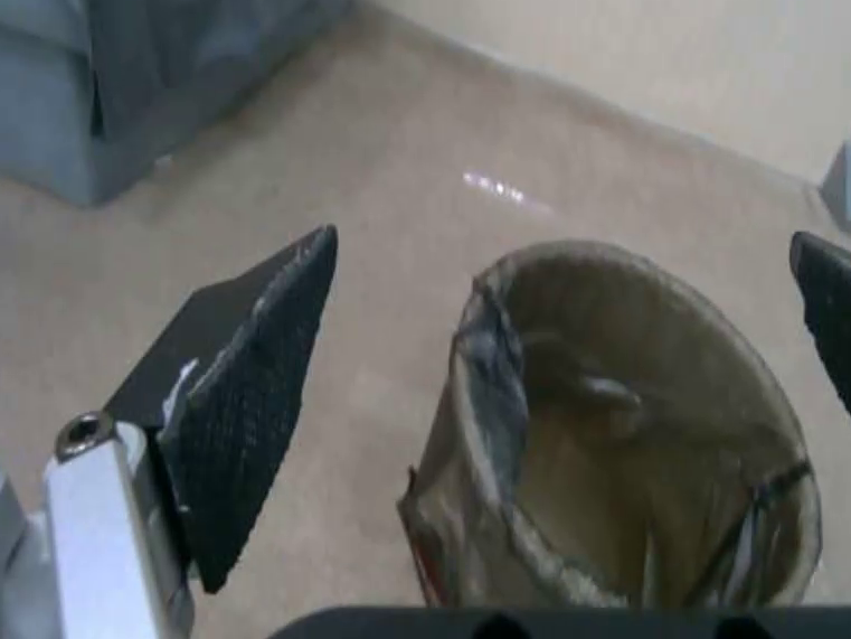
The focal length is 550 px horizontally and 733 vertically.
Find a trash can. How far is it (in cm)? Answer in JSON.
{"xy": [625, 441], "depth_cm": 51.4}
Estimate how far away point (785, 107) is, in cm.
125.3
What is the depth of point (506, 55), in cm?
128.3
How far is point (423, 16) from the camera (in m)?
1.27
